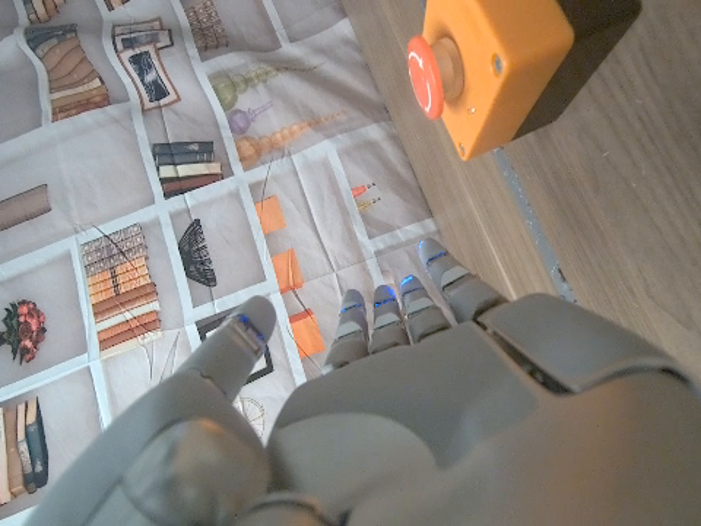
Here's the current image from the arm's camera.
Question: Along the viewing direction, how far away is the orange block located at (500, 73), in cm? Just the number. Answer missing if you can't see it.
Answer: 13.8

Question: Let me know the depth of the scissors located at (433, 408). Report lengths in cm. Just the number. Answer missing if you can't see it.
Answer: missing

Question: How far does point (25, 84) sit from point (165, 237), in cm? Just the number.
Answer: 42.8

